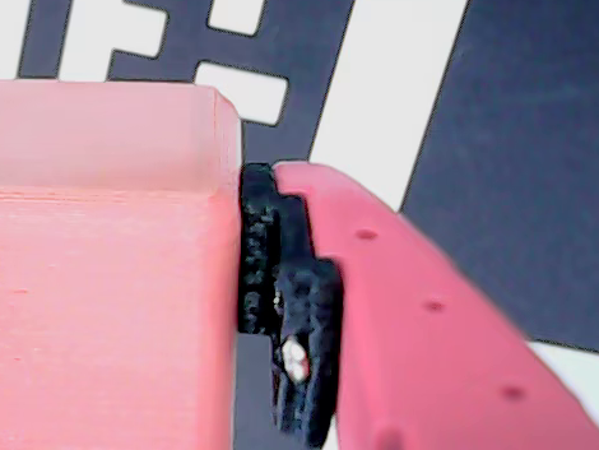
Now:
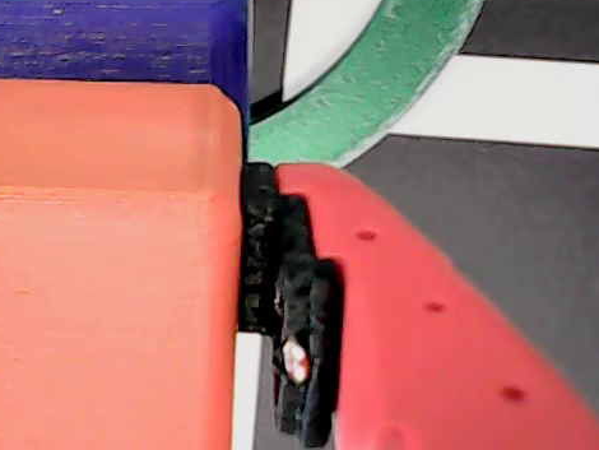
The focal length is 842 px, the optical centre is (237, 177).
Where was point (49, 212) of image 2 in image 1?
moved
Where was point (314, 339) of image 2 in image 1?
moved
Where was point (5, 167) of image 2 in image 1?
moved
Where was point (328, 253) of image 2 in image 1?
moved
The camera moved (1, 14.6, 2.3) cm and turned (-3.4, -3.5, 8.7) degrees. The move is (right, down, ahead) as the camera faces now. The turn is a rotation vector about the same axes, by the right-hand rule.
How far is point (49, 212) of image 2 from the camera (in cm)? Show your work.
Match in image 1: it moved, so can't triangulate
Depth ≈ 10.8 cm
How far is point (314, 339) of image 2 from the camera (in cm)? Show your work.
Match in image 1: it moved, so can't triangulate
Depth ≈ 10.0 cm
